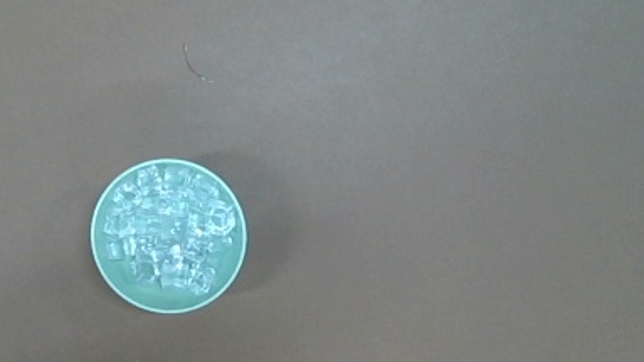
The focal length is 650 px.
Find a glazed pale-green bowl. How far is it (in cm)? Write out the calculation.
Position in the image: (106, 265)
Edge pixels: (122, 173), (215, 298)
Span in the image = √((215 − 122)² + (298 − 173)²) = 156 px
Actual span ≈ 13.5 cm
Distance from the camera = focal length × actual span ÷ span in the image = 650 × 13.5 ÷ 156 = 56.2 cm
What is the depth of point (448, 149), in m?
0.597
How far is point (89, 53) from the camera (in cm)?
58.5
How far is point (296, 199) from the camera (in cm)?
60.6
